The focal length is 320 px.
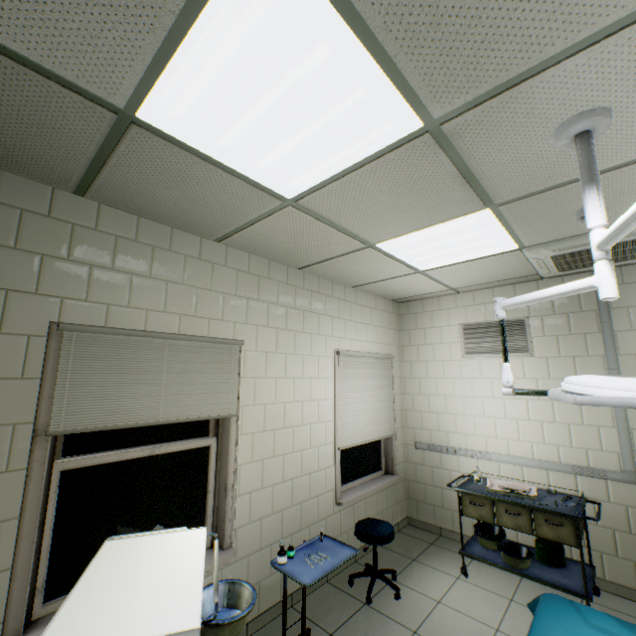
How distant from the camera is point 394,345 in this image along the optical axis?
4980 mm

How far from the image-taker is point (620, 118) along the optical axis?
1.46 metres

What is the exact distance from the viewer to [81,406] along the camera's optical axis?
198 centimetres

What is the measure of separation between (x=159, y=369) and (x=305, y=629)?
2.40m

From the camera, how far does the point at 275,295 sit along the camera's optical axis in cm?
331

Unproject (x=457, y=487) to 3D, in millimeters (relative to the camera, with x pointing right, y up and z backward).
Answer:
(1560, -1893, -3553)

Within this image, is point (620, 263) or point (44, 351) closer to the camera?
point (44, 351)

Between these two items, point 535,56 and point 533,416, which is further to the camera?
point 533,416

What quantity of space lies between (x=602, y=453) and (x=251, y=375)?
3.74 metres

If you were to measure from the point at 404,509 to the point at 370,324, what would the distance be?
2.76 metres

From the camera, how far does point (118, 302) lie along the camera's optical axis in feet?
7.32

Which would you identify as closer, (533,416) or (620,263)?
(620,263)

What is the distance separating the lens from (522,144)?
1.63m

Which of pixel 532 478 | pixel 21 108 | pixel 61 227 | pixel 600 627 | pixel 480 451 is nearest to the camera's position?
pixel 21 108

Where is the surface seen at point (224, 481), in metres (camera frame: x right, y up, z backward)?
(-0.79, -1.37, -2.67)

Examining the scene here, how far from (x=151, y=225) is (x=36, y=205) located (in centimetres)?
67

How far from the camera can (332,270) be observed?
360 cm

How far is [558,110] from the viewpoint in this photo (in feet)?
4.66

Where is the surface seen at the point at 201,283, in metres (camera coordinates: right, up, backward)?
(-0.99, 0.29, -2.71)

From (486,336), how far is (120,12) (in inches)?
177

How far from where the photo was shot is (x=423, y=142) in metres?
1.62

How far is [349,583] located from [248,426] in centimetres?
201

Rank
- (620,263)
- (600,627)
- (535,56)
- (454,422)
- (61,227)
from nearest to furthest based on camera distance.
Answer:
1. (535,56)
2. (600,627)
3. (61,227)
4. (620,263)
5. (454,422)
